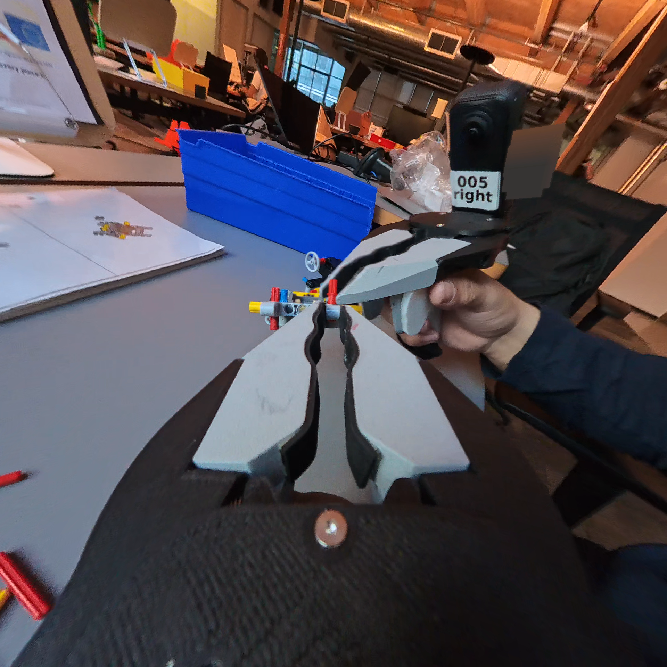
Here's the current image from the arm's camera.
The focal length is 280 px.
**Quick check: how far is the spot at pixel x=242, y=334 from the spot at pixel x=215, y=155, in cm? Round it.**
About 28 cm.

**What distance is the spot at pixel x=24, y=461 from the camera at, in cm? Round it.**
About 14 cm.

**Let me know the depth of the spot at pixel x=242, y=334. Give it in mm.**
About 257 mm.

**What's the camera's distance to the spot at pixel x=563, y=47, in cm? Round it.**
About 457 cm.

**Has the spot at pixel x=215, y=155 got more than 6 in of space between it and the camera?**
Yes.

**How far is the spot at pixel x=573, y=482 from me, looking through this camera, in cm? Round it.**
About 39 cm.

